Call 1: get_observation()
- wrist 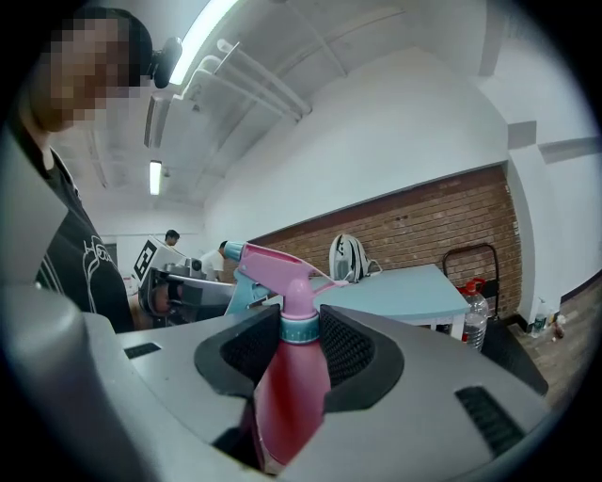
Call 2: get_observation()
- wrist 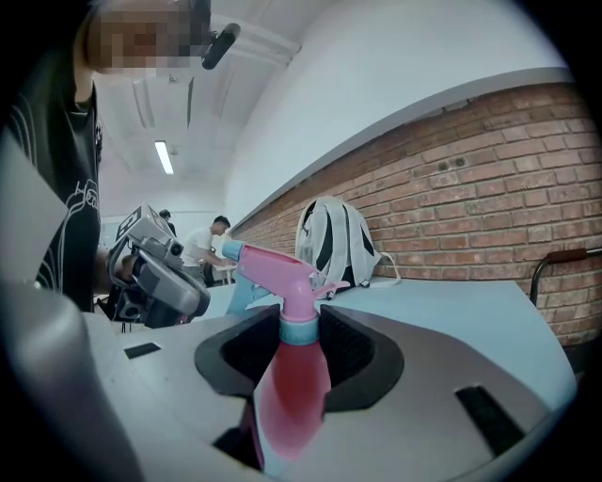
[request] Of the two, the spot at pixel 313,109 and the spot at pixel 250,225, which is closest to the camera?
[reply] That's the spot at pixel 313,109.
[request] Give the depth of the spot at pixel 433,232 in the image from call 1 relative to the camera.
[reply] I'd estimate 952 mm.
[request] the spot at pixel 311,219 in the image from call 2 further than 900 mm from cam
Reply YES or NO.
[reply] NO
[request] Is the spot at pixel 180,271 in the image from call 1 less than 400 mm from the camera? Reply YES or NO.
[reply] YES
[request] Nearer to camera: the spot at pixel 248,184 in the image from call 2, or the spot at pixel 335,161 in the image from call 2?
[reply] The nearer one is the spot at pixel 335,161 in the image from call 2.
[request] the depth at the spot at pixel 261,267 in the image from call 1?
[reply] Around 108 mm.
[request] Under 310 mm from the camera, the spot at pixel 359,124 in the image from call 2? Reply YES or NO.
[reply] NO
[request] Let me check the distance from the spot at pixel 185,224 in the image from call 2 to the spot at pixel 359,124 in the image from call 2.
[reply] ~4314 mm
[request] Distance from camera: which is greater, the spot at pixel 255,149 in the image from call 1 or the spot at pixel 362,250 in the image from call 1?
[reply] the spot at pixel 255,149 in the image from call 1
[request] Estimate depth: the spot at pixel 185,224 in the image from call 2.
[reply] The camera is 3197 mm from the spot at pixel 185,224 in the image from call 2.
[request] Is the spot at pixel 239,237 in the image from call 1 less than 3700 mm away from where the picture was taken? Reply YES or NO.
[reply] YES
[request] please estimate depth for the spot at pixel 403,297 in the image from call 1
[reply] Roughly 611 mm.
